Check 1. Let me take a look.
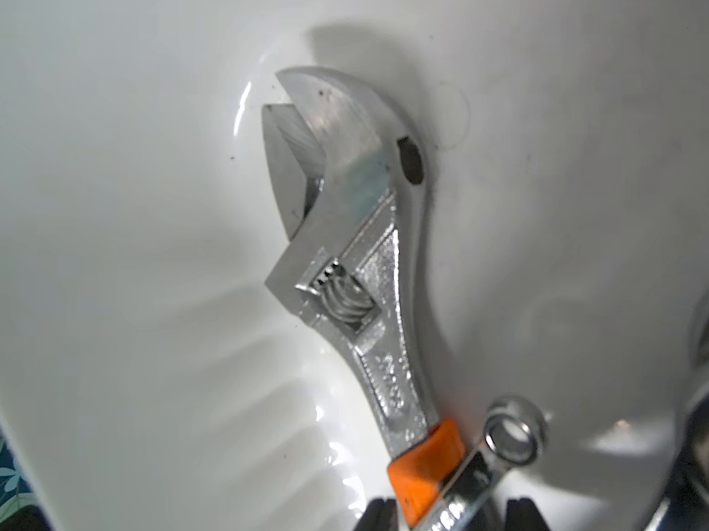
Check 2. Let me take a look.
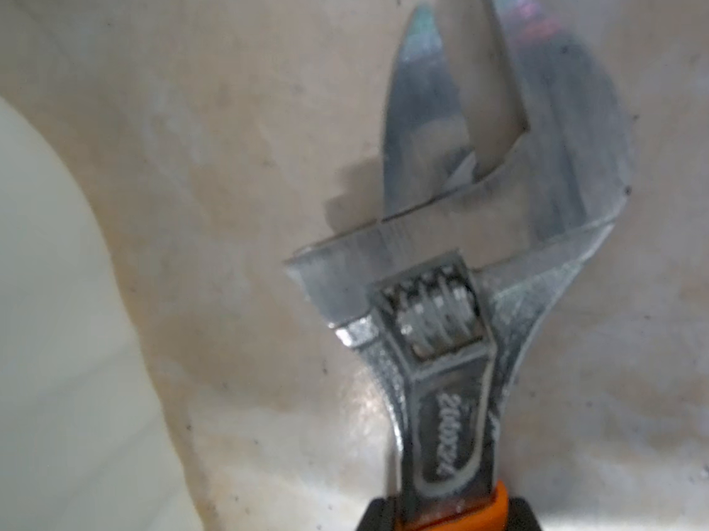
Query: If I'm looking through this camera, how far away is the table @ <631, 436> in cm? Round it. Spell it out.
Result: Eight centimetres
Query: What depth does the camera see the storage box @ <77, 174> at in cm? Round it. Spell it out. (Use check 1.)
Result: Ten centimetres
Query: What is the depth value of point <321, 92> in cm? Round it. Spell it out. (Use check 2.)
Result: Eight centimetres
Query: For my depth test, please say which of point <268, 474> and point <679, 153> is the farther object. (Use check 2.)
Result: Point <268, 474>
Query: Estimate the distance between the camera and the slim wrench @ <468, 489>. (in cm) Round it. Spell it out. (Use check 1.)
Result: Nine centimetres
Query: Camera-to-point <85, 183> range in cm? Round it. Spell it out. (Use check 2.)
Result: Ten centimetres
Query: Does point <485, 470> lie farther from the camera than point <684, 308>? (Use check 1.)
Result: Yes
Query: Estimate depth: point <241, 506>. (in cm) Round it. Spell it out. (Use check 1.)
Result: Twelve centimetres
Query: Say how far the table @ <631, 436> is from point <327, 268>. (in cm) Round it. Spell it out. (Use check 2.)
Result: Seven centimetres
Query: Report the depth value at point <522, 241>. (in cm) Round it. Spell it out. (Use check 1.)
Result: Eight centimetres
